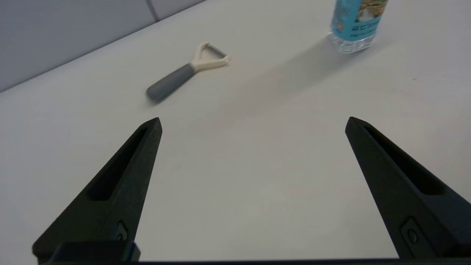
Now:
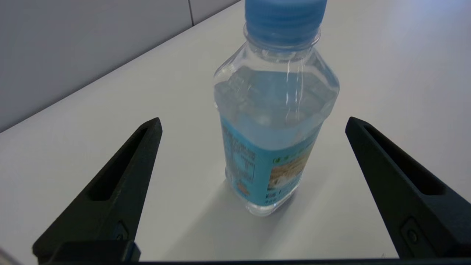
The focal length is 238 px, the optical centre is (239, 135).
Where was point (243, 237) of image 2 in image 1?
[332, 61]
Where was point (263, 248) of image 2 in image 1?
[343, 67]
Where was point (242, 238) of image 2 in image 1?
[332, 61]
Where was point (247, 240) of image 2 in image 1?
[334, 62]
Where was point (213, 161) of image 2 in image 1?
[323, 27]
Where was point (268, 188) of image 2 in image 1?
[355, 20]
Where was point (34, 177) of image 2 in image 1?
[222, 22]
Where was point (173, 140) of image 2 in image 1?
[299, 15]
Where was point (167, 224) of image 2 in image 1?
[291, 50]
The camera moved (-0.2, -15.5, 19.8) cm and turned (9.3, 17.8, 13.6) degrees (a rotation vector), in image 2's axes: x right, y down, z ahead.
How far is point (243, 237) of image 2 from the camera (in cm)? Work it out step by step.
Same point in image 1: (332, 61)
Lens distortion: small
Corrected for the turn = (332, 61) rotated by (-9.3, -17.8, -13.6) degrees = (239, 95)
Shift in y = 95 - 237 = -142 px
Pixels from centre = 95 - 135 = -40 px
Depth = (focal length * move down - pixels from centre * move ahead) / shift = (238 * (-15.5) - (-40) * 19.8) / (-142) = (-3689 - (-792)) / (-142) = -2897 / (-142) = 20.4 cm
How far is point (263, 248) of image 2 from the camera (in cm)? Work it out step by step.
Same point in image 1: (343, 67)
Lens distortion: small
Corrected for the turn = (343, 67) rotated by (-9.3, -17.8, -13.6) degrees = (249, 99)
Shift in y = 99 - 248 = -149 px
Pixels from centre = 99 - 135 = -36 px
Depth = (focal length * move down - pixels from centre * move ahead) / shift = (238 * (-15.5) - (-36) * 19.8) / (-149) = (-3689 - (-712.8)) / (-149) = -2976.2 / (-149) = 20.0 cm
